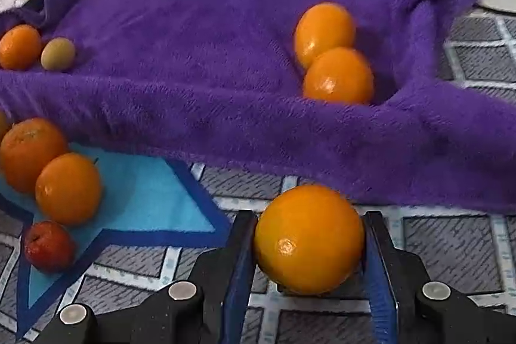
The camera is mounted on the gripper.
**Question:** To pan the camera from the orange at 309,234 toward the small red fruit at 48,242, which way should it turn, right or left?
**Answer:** left

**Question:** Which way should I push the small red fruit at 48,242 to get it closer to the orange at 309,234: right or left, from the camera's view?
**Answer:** right

